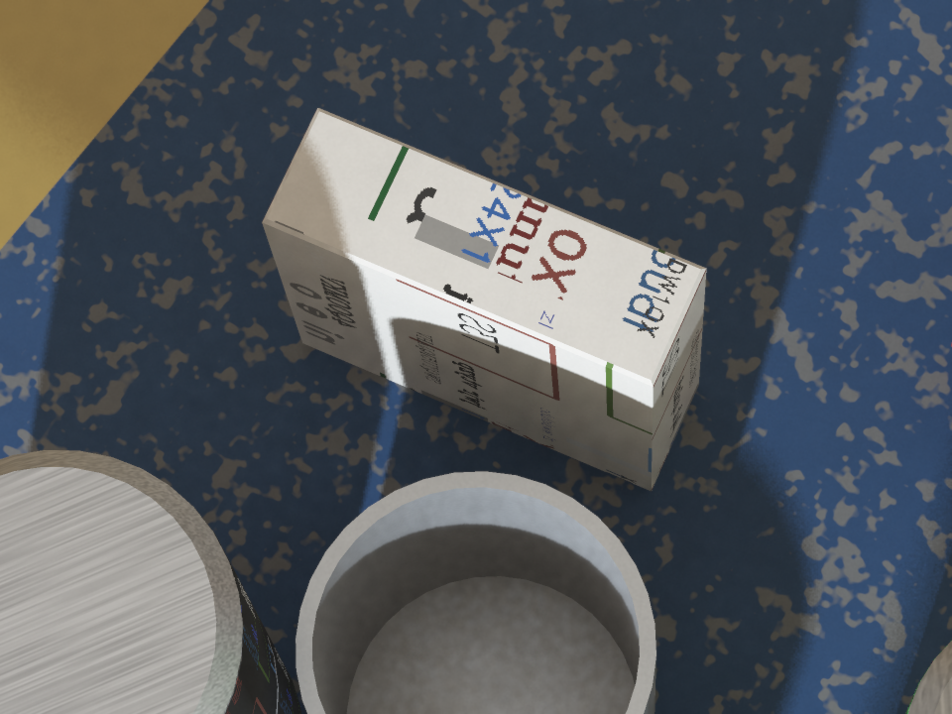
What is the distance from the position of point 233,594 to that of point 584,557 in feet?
0.295

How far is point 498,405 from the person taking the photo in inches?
27.59

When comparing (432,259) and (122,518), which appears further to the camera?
(432,259)

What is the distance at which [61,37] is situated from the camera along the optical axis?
174.3 centimetres

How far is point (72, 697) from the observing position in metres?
0.584

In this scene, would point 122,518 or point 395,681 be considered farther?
point 395,681

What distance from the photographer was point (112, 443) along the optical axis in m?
0.722

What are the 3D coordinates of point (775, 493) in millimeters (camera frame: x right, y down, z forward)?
(62, 28, 713)

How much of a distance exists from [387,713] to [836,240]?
5.41 inches

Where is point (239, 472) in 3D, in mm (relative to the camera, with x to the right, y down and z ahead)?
(-49, 24, 719)

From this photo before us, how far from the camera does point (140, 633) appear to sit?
0.586m

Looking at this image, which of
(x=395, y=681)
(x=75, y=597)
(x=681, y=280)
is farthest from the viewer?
(x=395, y=681)

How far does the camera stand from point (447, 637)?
27.70 inches

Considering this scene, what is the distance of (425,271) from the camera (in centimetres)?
64.1

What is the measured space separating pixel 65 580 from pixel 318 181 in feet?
0.328

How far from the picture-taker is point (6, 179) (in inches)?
67.86

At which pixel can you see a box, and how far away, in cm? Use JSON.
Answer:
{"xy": [488, 297], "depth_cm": 63.9}

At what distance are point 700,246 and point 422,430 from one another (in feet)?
0.231
